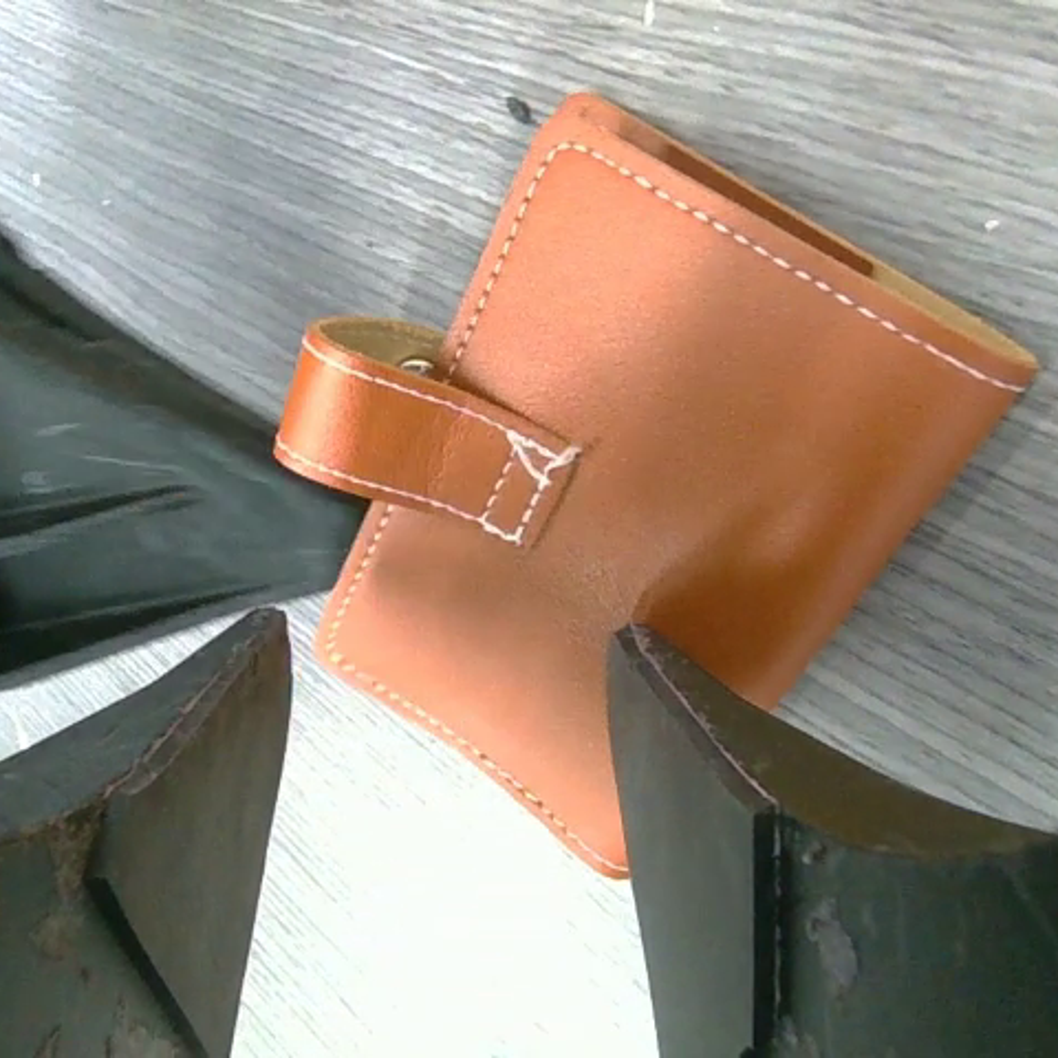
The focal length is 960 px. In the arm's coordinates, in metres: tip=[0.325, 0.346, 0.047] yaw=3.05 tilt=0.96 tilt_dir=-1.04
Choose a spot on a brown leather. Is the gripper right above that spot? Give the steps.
Brown leather: at (761, 395)
Going straight down, the gripper lands at: (465, 633)
Offset right in the picture ≈ 0.046 m
Offset up in the picture ≈ 0.038 m
Picture right, in the arm's axes = (cos(yaw), sin(yaw)) = (cos(3.05), sin(3.05)) = (-0.996, 0.091)
Picture up, in the arm's axes = (-sin(yaw), cos(yaw)) = (-0.091, -0.996)
Move = offset right · picture right + offset up · picture up = 0.046 · (-0.996, 0.091) + 0.038 · (-0.091, -0.996) = (-0.049, -0.034) m
Target = tip + move = (0.325, 0.346) + (-0.049, -0.034) = (0.276, 0.312) m
Distance to move = √((-0.049)² + (-0.034)²) = 0.060 m
Lined up (within 0.02 m)? 0.060 ≥ 0.02, so no
